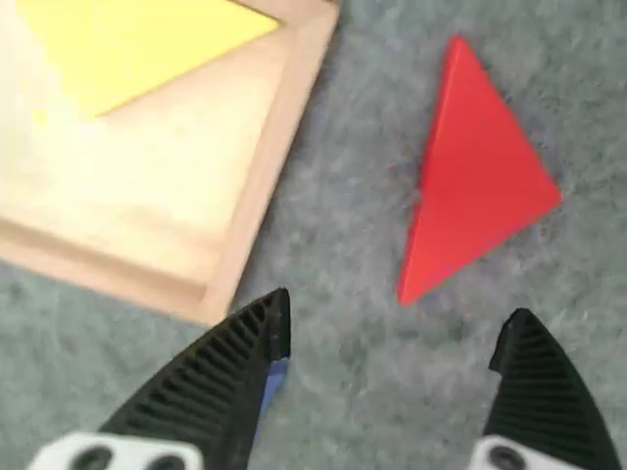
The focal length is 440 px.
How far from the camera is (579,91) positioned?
0.493ft

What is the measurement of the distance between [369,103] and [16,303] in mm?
165

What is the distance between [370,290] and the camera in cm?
18.3

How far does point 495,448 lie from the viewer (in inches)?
2.80

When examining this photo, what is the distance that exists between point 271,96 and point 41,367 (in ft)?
0.523

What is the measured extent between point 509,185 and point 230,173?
0.099m

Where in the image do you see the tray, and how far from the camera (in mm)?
[271, 137], 148 mm

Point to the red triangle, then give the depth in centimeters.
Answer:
[480, 187], 15.7 centimeters

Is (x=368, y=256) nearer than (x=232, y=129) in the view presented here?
No

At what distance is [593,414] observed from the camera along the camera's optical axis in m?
0.081

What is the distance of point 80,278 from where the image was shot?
17.2 centimetres

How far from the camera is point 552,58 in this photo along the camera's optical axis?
14.7 cm

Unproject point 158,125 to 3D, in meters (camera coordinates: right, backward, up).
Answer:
(-0.052, -0.155, 0.036)

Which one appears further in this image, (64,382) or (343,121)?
(64,382)

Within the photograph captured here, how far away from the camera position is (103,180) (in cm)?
16.3

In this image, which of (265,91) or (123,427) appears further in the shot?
(265,91)

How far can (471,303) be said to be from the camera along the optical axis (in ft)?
0.605

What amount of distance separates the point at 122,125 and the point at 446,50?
0.112 meters

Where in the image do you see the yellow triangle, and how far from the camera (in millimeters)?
(128, 40), 138 millimeters

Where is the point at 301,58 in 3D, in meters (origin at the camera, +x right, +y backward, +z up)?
(-0.002, -0.138, 0.053)
